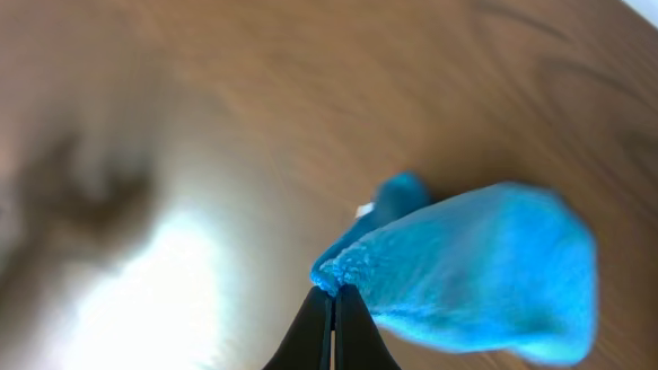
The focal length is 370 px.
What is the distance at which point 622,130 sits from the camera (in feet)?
1.13

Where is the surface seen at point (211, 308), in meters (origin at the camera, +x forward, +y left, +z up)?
(0.348, 0.111, -0.117)

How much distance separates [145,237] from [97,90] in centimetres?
15.7

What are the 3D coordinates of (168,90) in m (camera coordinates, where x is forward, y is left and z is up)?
(0.365, 0.161, 0.095)

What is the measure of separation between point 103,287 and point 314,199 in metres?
0.22

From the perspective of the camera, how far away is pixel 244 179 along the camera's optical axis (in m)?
0.36

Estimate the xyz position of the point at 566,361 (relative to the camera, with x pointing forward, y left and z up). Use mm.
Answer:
(331, -215, -161)

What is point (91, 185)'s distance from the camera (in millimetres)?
361

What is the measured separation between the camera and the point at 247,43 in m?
0.36

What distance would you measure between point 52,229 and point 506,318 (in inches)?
17.23

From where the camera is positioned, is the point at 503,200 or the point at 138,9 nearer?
the point at 503,200

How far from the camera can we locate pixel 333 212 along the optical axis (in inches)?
13.80

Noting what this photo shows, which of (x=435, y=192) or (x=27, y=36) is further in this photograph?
(x=27, y=36)

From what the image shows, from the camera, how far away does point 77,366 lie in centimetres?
35.0

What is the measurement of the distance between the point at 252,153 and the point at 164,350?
0.20 metres

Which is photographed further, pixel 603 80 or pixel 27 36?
pixel 27 36

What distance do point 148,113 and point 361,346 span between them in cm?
36.8

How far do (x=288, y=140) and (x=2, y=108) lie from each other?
29.5 centimetres

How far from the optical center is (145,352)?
1.142 feet

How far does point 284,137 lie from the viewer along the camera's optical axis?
0.36 meters

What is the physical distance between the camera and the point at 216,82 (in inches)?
14.32
